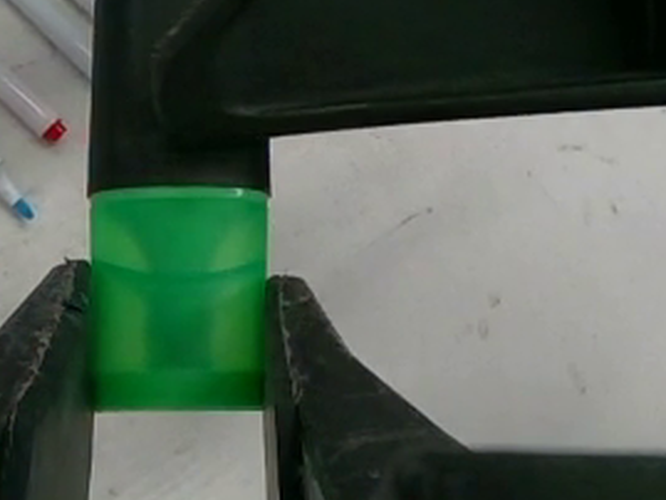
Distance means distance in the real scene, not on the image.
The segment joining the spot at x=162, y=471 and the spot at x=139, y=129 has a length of twenty-one centimetres.
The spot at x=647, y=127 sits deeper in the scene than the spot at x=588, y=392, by eight centimetres.
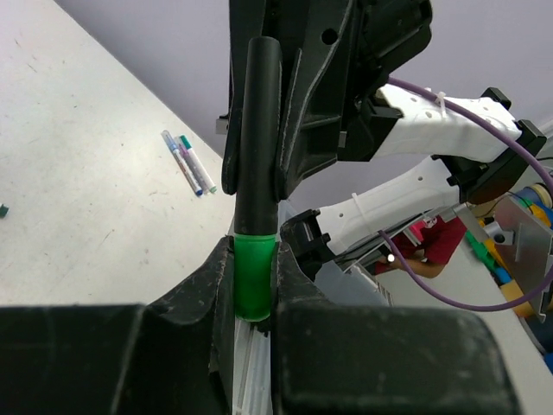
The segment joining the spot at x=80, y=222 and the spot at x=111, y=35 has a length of forty-five centimetres.
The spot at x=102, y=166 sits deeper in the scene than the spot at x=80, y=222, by seven centimetres.
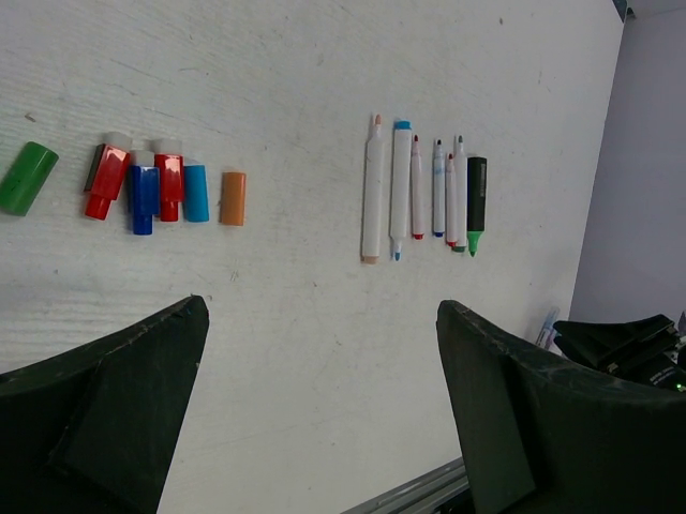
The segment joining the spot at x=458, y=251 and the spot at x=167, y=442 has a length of thirty-five centimetres.
